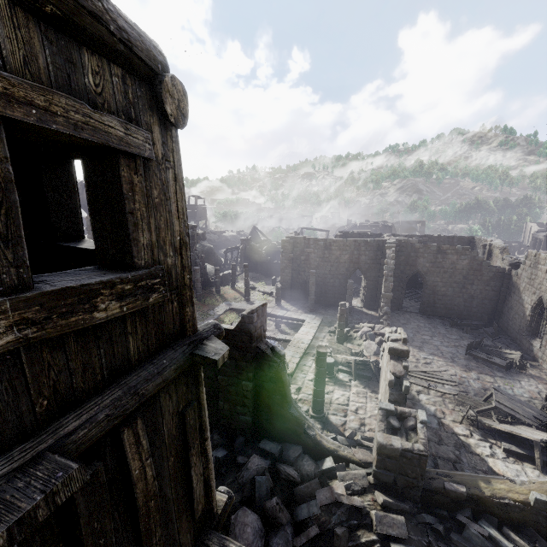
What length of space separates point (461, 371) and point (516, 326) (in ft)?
27.5

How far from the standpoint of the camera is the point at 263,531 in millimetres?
7328

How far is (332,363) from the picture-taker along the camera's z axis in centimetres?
1549

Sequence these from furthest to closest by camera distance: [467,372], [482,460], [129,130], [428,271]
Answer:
1. [428,271]
2. [467,372]
3. [482,460]
4. [129,130]

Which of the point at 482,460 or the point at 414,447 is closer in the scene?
the point at 414,447

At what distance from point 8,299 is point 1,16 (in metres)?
1.48

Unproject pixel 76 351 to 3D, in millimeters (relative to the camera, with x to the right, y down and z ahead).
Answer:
(-1371, 544, 1903)

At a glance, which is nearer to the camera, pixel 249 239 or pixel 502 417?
pixel 502 417

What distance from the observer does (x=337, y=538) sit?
276 inches

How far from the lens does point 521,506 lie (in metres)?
7.61

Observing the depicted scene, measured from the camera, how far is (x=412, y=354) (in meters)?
18.4

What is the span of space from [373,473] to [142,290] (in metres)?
9.60

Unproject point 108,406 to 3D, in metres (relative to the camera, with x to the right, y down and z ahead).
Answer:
(-1.23, 0.99, 2.04)

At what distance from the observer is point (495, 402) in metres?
12.4

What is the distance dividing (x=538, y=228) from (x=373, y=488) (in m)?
103

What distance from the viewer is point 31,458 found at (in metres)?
1.58

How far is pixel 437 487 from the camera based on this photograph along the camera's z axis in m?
8.31

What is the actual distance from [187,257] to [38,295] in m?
1.48

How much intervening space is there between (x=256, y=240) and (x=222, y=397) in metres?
45.6

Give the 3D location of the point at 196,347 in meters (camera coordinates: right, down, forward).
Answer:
(-0.86, 0.82, 3.04)

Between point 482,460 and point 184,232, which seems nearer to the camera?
point 184,232

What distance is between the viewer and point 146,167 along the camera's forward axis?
7.77 ft

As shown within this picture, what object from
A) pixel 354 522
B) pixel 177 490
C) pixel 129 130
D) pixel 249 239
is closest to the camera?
pixel 129 130
